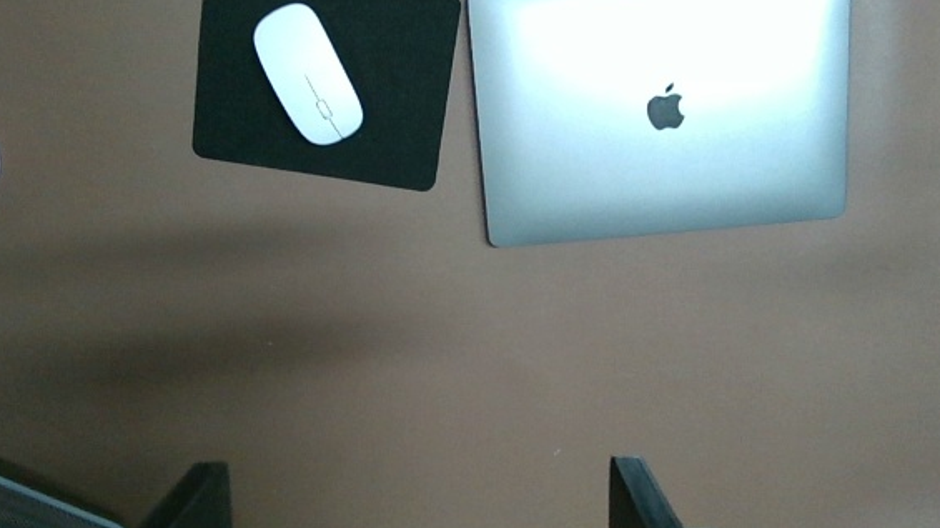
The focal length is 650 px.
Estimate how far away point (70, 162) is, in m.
0.541
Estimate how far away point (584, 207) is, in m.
0.542
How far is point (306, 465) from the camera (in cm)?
59.6
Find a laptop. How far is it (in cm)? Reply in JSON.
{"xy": [656, 102], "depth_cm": 52.3}
